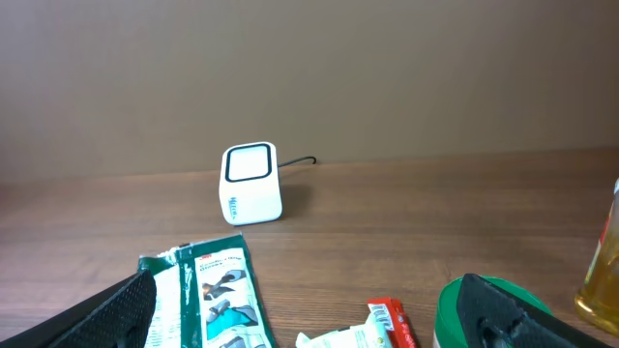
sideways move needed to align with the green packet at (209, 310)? Estimate: 98 mm to the left.
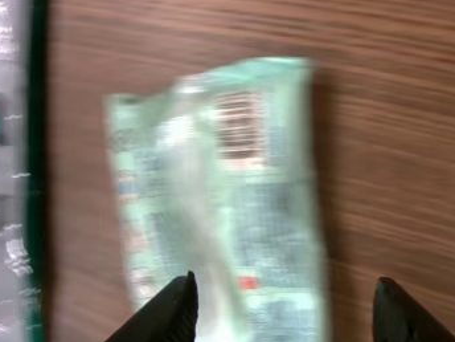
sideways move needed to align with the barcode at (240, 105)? Estimate: 16 mm to the left.
